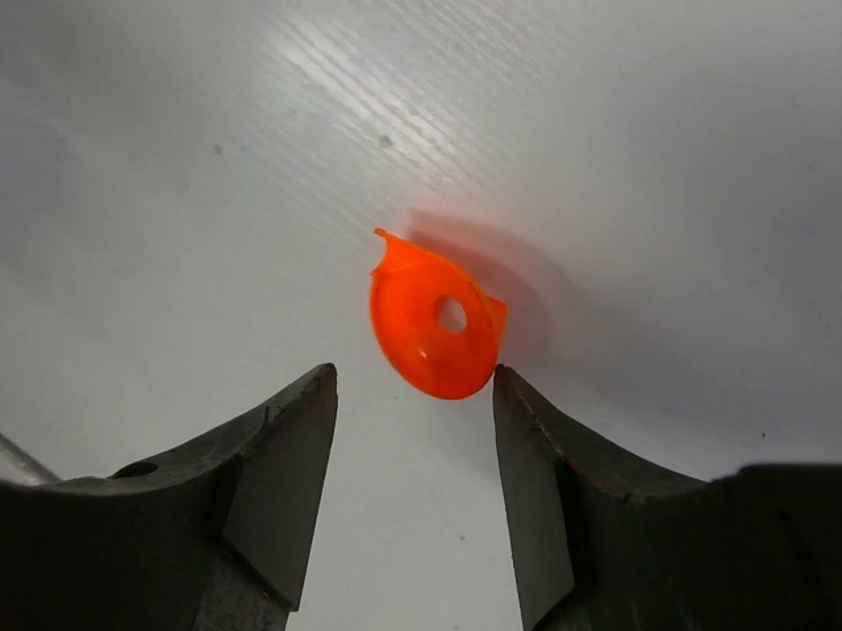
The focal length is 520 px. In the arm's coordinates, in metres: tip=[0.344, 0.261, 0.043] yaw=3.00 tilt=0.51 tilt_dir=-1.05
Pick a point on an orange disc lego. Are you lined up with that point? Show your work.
Orange disc lego: at (445, 362)
Going straight down, the gripper lands at: (424, 360)
Offset right in the image ~ 0.006 m
Offset up in the image ~ 0.000 m
Image right, in the arm's axes = (cos(yaw), sin(yaw)) = (cos(3.00), sin(3.00)) = (-0.990, 0.141)
Image up, in the arm's axes = (-sin(yaw), cos(yaw)) = (-0.141, -0.990)
Move = offset right * image right + offset up * image up = 0.006 * (-0.990, 0.141) + 0.000 * (-0.141, -0.990) = (-0.006, 0.001) m
New position = tip + move = (0.344, 0.261) + (-0.006, 0.001) = (0.338, 0.262) m
Distance to move = sqrt((-0.006)**2 + 0.001**2) = 0.006 m
Lined up (within 0.02 m)? 0.006 < 0.02, so yes
